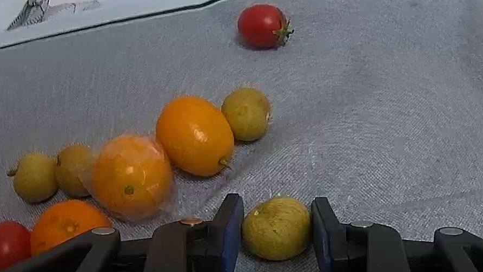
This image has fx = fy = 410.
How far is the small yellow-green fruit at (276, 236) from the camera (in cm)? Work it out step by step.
Real span ≈ 2.2 cm
Edge pixels: (276, 196), (276, 261)
Span in the image = 261 − 196 = 65 px
Depth = focal length × real span ÷ span in the image = 410 × 2.2 ÷ 65 = 13.9 cm
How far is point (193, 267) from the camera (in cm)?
9.3
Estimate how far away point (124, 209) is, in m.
0.155
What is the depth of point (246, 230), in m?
0.131
